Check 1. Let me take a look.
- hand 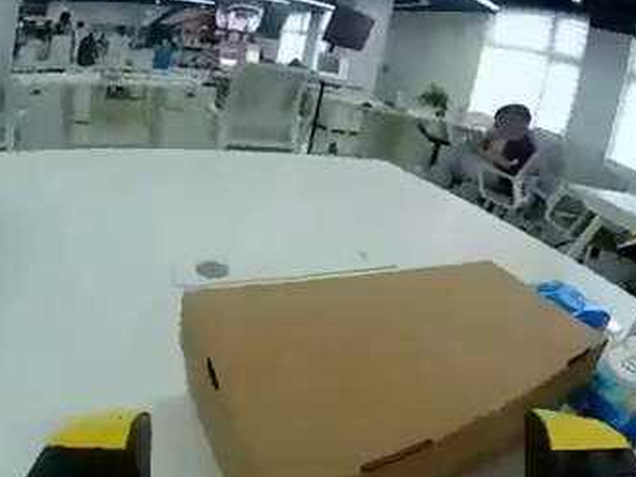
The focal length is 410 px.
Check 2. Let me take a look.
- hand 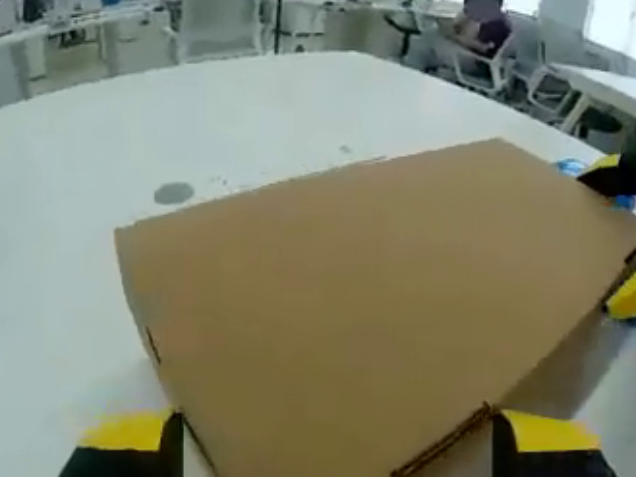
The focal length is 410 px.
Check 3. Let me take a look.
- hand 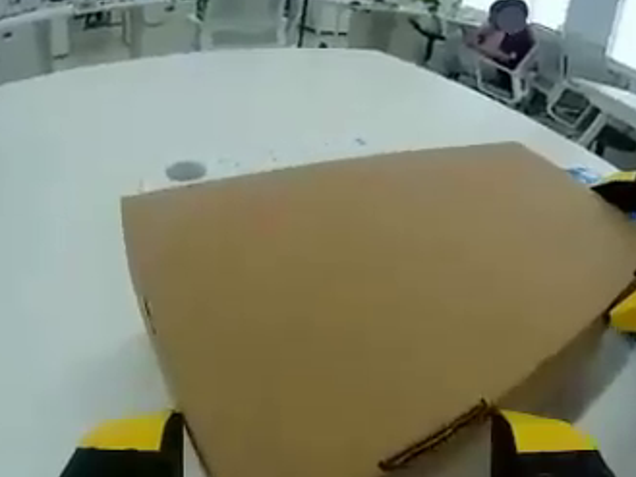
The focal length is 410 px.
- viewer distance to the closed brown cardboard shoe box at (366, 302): 0.5 feet.
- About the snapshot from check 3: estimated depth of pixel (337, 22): 12.6 feet.
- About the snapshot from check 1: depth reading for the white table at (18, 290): 1.1 feet.
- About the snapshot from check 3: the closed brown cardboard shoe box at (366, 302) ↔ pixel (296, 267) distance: 0.1 feet.
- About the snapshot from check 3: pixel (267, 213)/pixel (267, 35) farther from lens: Pixel (267, 35).
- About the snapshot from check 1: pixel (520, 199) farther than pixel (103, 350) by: 8.3 feet.
